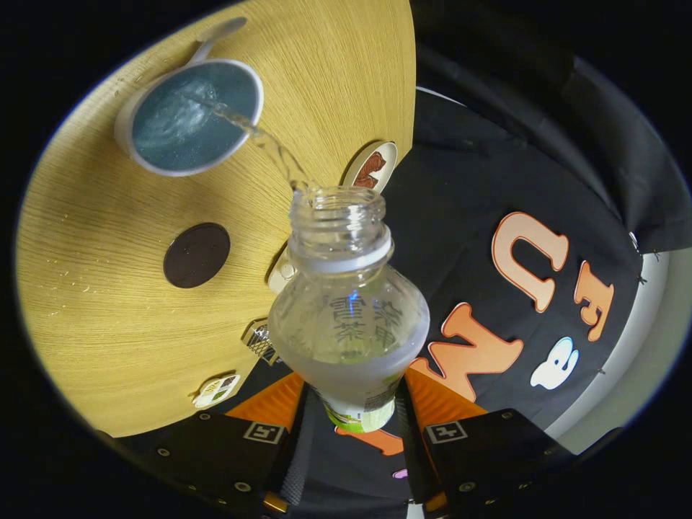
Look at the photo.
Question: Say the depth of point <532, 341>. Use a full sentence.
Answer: The camera's distance to point <532, 341> comes out to 52.5 centimetres.

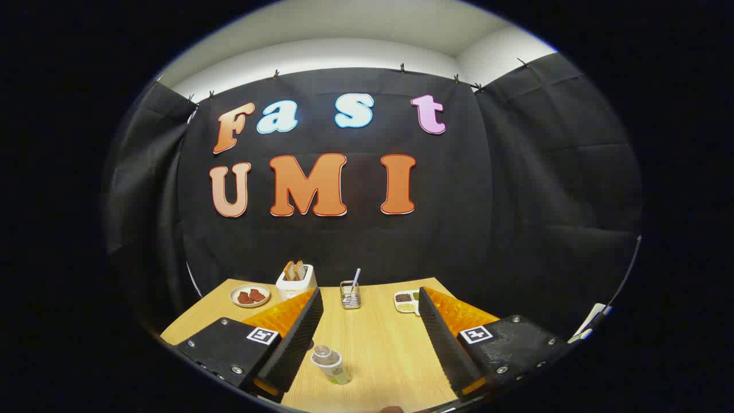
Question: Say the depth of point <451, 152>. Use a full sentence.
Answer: The camera's distance to point <451, 152> comes out to 83.0 centimetres.

